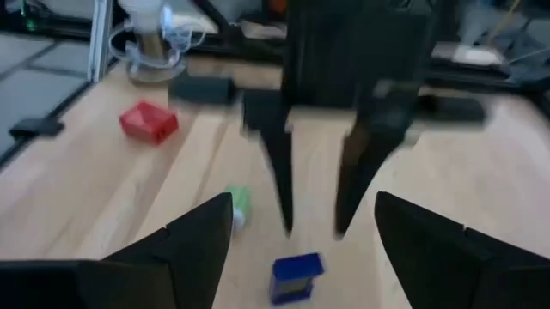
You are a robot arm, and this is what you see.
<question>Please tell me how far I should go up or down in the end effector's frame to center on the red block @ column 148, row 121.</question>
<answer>2.6cm down</answer>
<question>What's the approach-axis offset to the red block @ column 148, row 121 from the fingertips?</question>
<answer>24.4cm</answer>
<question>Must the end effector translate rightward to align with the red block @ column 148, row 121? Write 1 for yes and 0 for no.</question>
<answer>0</answer>
